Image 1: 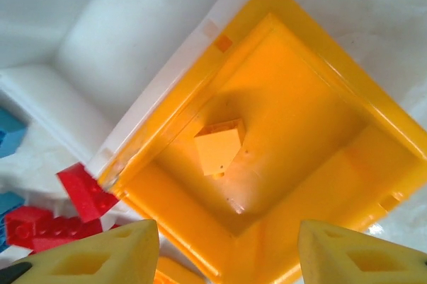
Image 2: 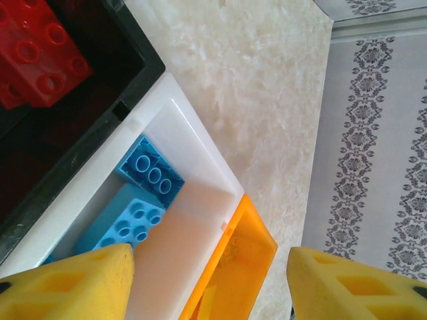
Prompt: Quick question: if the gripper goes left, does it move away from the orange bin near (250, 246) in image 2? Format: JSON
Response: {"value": true}

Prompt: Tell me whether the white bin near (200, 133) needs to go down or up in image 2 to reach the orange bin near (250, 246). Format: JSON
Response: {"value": "down"}

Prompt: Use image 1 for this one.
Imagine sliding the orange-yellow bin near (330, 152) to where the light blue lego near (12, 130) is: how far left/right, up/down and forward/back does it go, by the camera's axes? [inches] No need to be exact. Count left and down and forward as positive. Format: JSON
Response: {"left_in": 10, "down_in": -1, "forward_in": 1}

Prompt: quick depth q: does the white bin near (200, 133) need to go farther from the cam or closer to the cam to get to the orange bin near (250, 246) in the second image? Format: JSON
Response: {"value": "farther"}

